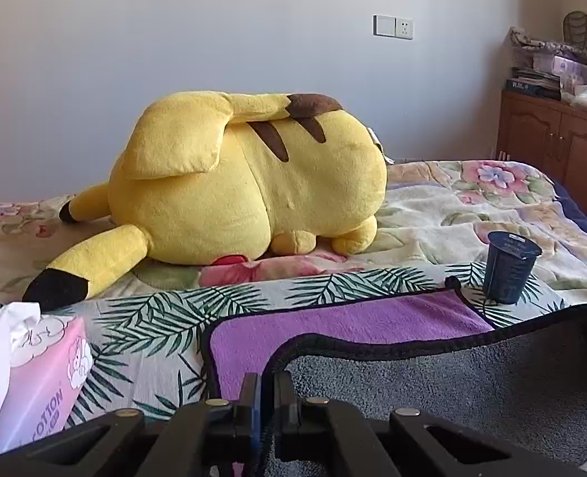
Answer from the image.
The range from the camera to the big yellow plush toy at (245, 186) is 0.511 metres.
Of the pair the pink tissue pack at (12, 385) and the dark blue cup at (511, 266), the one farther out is the dark blue cup.
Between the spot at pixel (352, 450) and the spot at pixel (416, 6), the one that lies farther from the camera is the spot at pixel (416, 6).
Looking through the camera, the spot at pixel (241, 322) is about 0.375 metres away.
